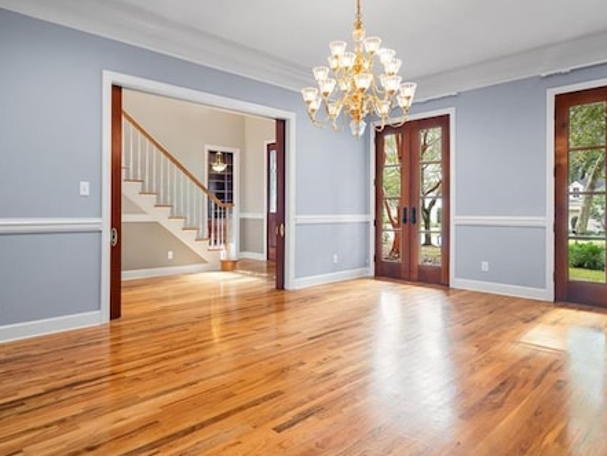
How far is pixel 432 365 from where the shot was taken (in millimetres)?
2986

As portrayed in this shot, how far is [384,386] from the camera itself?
2633mm

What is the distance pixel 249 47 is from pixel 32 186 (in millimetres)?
2720

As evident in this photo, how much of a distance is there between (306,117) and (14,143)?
363 cm

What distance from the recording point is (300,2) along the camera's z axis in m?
3.60

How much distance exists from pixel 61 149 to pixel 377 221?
4671 millimetres

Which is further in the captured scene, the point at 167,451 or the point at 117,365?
the point at 117,365

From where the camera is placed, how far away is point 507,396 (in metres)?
2.54

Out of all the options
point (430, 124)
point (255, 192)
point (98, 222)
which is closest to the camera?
point (98, 222)

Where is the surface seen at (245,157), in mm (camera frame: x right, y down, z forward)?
(-1375, -1661, 9604)

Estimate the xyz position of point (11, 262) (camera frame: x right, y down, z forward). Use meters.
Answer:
(-2.37, 0.28, 3.25)

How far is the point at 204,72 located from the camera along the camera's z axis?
4475 mm

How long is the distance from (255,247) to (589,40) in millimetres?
6853

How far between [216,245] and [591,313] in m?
5.49

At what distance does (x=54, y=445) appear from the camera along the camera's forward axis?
1885 millimetres

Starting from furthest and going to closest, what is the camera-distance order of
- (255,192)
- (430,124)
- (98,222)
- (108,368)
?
(255,192) → (430,124) → (98,222) → (108,368)

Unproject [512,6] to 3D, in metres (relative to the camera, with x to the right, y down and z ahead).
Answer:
(1.89, -2.02, 3.79)

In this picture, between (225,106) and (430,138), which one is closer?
(225,106)

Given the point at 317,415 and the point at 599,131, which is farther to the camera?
the point at 599,131

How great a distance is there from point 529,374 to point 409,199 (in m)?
3.67

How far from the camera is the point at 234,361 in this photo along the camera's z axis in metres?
2.98

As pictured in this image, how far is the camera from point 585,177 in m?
4.90

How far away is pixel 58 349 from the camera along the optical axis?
313 cm
